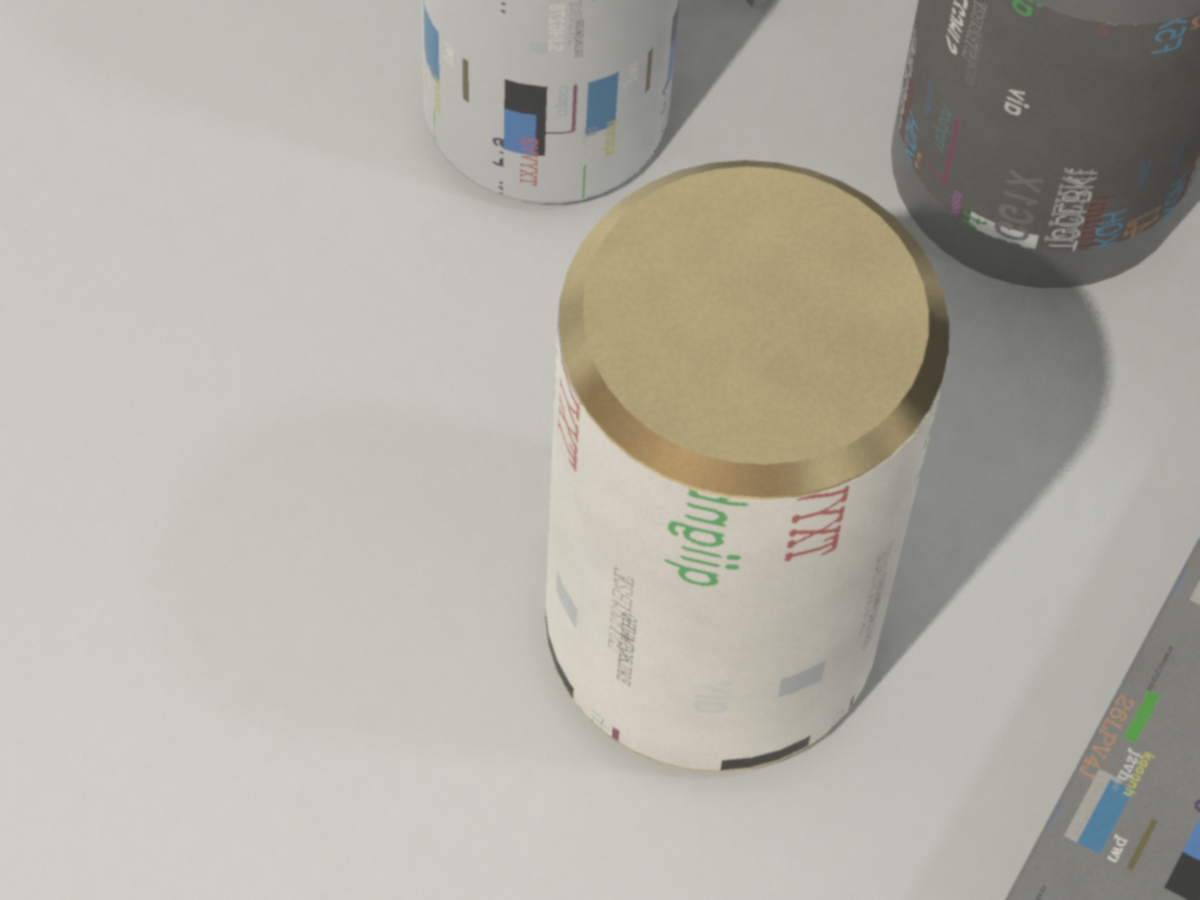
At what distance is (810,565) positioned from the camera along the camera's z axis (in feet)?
1.856

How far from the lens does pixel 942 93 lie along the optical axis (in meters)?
0.665

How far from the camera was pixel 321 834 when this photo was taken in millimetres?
635

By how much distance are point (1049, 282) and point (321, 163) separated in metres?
0.157

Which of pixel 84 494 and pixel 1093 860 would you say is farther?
pixel 84 494

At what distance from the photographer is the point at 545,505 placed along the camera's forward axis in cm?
67.1

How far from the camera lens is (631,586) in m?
0.582

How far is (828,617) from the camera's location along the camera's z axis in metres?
0.589

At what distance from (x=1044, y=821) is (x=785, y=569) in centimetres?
10.8

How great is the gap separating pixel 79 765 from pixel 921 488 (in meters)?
0.178

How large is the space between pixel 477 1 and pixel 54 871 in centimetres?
18.7

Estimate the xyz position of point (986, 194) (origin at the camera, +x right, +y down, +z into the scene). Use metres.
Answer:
(0.079, -0.052, 0.677)

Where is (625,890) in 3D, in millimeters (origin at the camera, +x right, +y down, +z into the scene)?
(5, 84, 632)

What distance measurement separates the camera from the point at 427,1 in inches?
26.26

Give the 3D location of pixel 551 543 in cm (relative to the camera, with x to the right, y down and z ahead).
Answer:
(-0.9, 1.7, 61.6)

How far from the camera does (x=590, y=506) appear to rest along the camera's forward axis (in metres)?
0.572

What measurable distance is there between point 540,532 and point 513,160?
0.080 m

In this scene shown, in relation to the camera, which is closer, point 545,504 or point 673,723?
point 673,723

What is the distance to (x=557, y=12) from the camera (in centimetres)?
64.1

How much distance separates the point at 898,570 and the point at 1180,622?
6.8 cm

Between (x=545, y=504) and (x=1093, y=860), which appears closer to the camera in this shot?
(x=1093, y=860)
